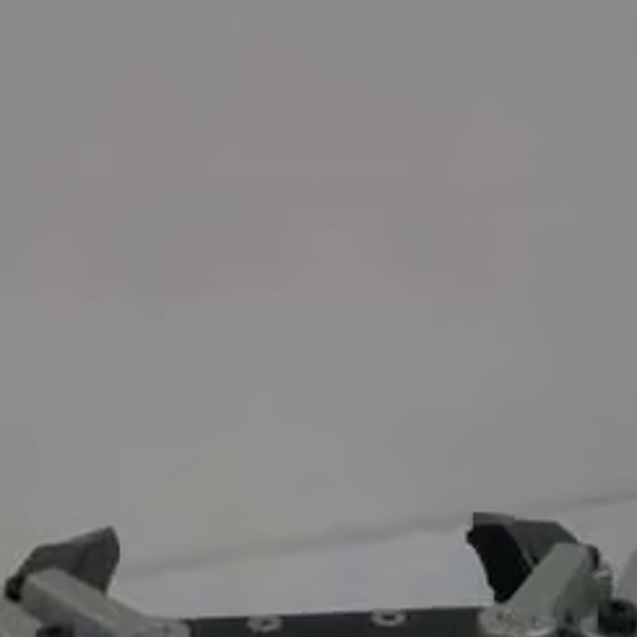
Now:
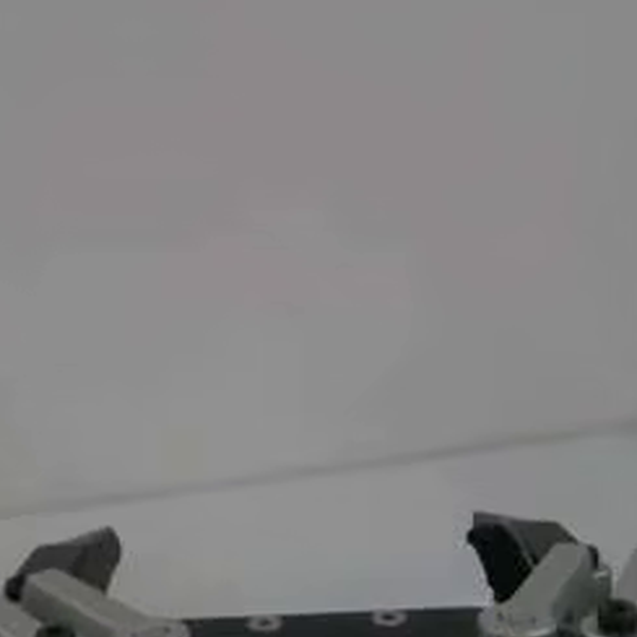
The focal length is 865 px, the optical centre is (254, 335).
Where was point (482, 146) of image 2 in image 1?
[563, 168]
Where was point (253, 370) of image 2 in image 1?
[313, 419]
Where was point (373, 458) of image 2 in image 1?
[448, 514]
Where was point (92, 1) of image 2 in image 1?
[130, 27]
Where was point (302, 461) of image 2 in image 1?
[370, 518]
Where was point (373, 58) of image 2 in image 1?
[437, 75]
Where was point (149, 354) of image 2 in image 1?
[200, 404]
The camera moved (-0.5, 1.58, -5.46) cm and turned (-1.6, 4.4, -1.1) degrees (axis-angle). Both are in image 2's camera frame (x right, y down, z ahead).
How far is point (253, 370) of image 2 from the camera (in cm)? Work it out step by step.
In image 1: (313, 419)
Lens distortion: small
Corrected for the turn = (313, 419) rotated by (1.6, -4.4, 1.1) degrees = (245, 395)
Disparity in y = 395 - 370 = 25 px
Pixels from centre = 395 - 335 = 60 px
Depth = (focal length * move down - pixels from centre * move ahead) / disparity = (865 * 1.58 - 60 * (-5.46)) / 25 = (1366.7 - (-327.6)) / 25 = 1694.3 / 25 = 67.8 cm
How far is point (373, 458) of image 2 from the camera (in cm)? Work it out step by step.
In image 1: (448, 514)
Lens distortion: small
Corrected for the turn = (448, 514) rotated by (1.6, -4.4, 1.1) degrees = (375, 490)
Disparity in y = 490 - 458 = 32 px
Pixels from centre = 490 - 335 = 155 px
Depth = (focal length * move down - pixels from centre * move ahead) / disparity = (865 * 1.58 - 155 * (-5.46)) / 32 = (1366.7 - (-846.3)) / 32 = 2213 / 32 = 69.2 cm
